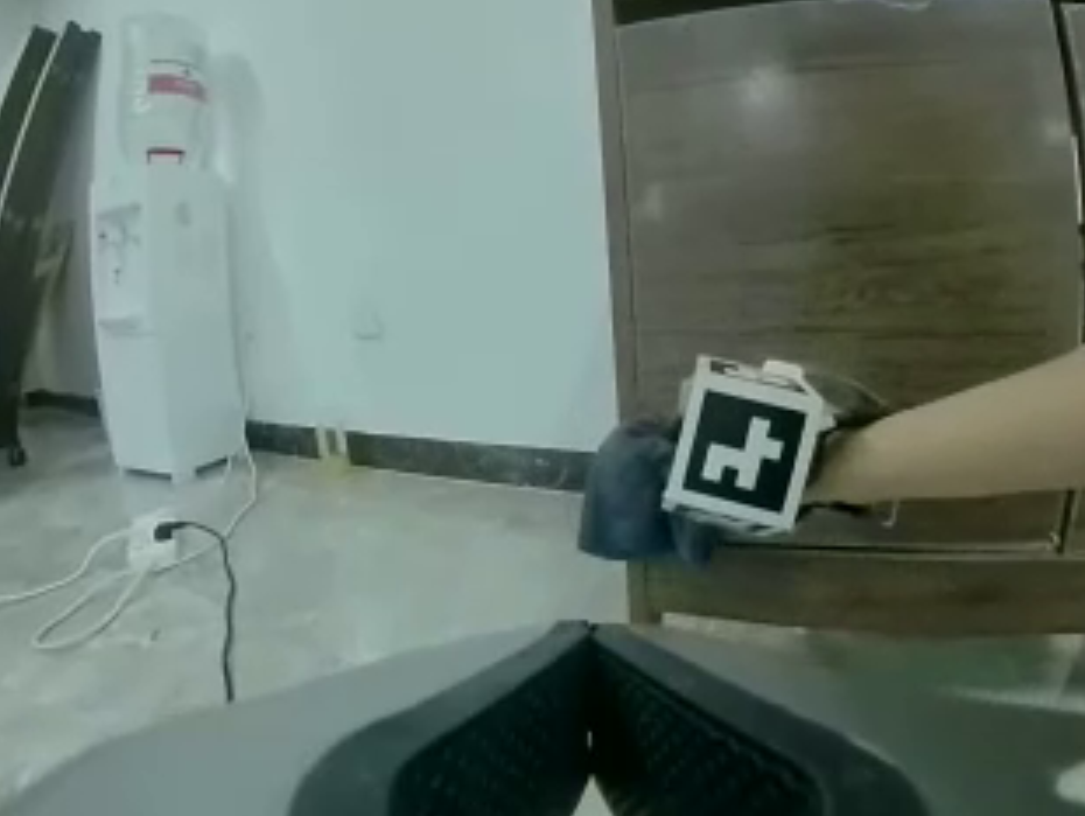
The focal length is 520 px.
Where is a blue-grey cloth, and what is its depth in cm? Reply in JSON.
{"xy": [621, 527], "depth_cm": 40.9}
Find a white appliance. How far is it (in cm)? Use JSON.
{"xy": [155, 197], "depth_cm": 111.9}
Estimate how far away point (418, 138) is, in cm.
108.9
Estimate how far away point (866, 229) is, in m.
0.358
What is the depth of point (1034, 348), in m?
0.322
